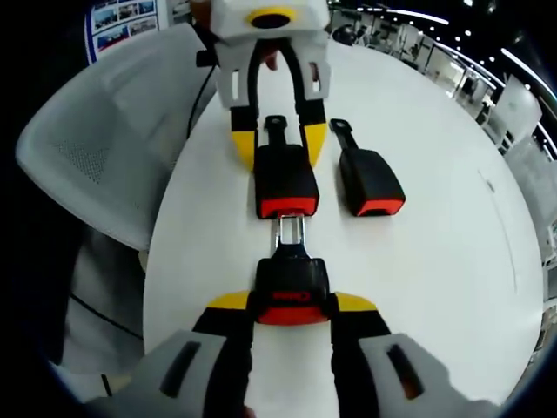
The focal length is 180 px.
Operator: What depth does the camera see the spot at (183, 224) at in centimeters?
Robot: About 15.1 cm
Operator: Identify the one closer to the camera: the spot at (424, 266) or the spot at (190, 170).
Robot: The spot at (424, 266)
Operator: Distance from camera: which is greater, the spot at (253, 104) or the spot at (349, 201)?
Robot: The spot at (349, 201)
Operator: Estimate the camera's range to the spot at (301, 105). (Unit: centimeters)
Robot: About 13.5 cm
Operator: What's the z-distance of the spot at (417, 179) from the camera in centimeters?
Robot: About 19.1 cm
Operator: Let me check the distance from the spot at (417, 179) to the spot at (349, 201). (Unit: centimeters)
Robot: About 12.0 cm
